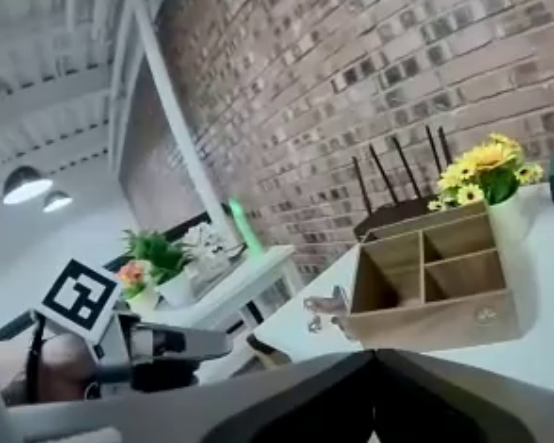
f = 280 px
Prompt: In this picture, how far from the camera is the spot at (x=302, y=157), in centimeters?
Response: About 113.7cm

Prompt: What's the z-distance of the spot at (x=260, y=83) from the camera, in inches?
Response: About 45.2in

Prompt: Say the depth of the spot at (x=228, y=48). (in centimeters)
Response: About 122.4cm

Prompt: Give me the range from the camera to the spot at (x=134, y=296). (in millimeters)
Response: About 1054mm

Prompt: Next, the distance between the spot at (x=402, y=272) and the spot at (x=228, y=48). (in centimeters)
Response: About 127.2cm

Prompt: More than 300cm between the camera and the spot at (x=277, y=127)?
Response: Nope

